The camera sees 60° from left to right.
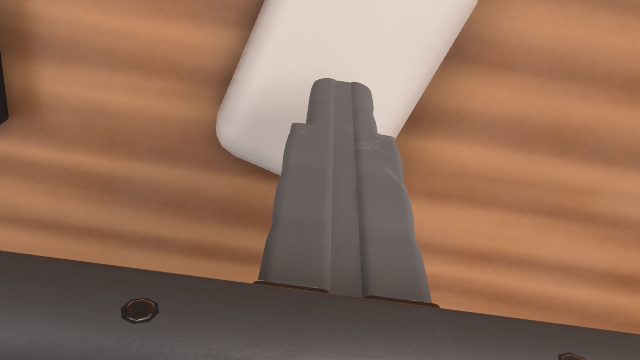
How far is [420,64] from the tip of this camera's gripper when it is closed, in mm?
71

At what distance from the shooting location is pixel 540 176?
1.053 ft

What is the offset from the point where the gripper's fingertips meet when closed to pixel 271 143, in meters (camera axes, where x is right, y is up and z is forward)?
(-0.031, -0.007, 0.072)

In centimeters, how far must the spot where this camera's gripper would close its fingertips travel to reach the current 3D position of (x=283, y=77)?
6.4

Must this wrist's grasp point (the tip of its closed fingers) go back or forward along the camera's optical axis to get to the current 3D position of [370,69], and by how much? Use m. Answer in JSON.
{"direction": "forward", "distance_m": 0.052}

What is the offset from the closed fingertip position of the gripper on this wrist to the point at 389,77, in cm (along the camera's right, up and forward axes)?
(2.6, 2.2, 5.3)

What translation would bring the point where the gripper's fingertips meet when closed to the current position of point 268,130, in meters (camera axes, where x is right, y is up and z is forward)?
(-0.032, -0.001, 0.068)

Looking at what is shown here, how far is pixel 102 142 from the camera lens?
1.044ft

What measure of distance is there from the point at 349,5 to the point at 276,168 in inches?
3.56

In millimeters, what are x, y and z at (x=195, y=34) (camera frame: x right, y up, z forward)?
(-65, 76, 287)

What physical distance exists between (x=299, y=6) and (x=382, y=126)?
0.230ft

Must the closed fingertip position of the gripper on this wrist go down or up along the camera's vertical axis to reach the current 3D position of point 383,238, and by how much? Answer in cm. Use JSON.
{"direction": "down", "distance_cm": 3.8}

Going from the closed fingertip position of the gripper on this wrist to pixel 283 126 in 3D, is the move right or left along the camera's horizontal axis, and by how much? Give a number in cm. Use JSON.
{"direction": "left", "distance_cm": 2.5}

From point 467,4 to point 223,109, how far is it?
127 mm

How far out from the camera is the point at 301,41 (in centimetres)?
25.3

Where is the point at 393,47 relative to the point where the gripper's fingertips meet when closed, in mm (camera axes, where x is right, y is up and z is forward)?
(27, 35, 47)

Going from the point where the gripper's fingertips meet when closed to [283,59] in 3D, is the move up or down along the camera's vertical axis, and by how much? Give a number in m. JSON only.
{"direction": "up", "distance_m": 0.030}

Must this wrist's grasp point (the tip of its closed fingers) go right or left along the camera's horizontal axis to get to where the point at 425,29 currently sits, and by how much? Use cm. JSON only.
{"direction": "right", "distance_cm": 4.1}

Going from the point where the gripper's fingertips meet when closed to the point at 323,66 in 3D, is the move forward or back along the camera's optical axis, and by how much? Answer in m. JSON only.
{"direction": "forward", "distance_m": 0.052}

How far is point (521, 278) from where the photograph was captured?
35.6 centimetres
